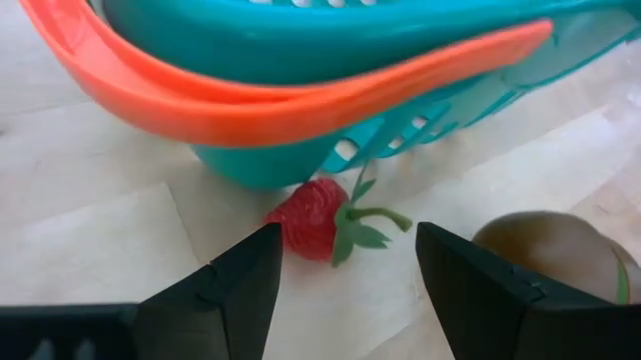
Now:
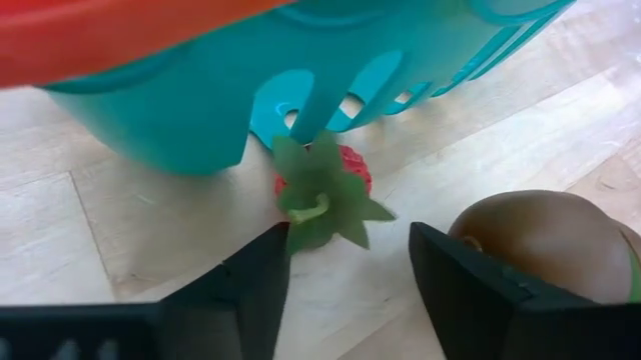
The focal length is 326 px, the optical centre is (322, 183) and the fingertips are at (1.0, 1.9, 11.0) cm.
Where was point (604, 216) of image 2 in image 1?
[598, 234]
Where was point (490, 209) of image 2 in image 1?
[506, 224]
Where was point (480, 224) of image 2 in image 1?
[496, 237]
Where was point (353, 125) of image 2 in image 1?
[393, 153]
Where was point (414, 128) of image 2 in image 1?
[438, 154]
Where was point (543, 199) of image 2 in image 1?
[549, 218]
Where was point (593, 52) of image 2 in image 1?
[590, 90]
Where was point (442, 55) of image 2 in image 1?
[472, 102]
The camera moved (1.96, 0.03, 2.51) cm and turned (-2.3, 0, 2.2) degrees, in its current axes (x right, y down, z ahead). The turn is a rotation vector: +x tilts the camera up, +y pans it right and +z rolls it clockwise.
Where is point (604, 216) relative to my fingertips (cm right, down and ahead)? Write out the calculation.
Same point in image 1: (598, 234)
Lens distortion: small
With the camera's turn undone = (598, 234) rotated by (2.3, 0, -2.2) degrees = (598, 210)
Shift in x = 598 - 604 = -6 px, too small to triangulate
Depth by eye: about 9.1 cm
Right of the camera = (x - centre x) * depth / focal length = (604 - 322) * 9.1 / 326 = 7.9 cm
Down from the camera = (y - centre y) * depth / focal length = (216 - 183) * 9.1 / 326 = 0.9 cm
Offset = (right, down, depth) - fingertips = (7.9, 0.9, 9.1) - (1.0, 1.9, 11.0) = (6.9, -1.0, -1.9) cm
Between the fingers? no
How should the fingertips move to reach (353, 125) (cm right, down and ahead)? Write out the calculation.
Same point in image 1: (393, 153)
Lens distortion: small
With the camera's turn undone = (393, 153) rotated by (2.3, 0, -2.2) degrees = (392, 137)
Shift in x = 392 - 353 = 39 px
Pixels from centre = 392 - 322 = 70 px
Depth = (focal length * move right - pixels from centre * move ahead) / shift = (326 * 1.96 - 70 * 2.51) / 39 = (638.96 - 175.7) / 39 = 463.26 / 39 = 11.9 cm
Right of the camera = (x - centre x) * depth / focal length = (353 - 322) * 11.9 / 326 = 1.1 cm
Down from the camera = (y - centre y) * depth / focal length = (125 - 183) * 11.9 / 326 = -2.1 cm
Offset = (right, down, depth) - fingertips = (1.1, -2.1, 11.9) - (1.0, 1.9, 11.0) = (0.1, -4.0, 0.9) cm
Between the fingers? no
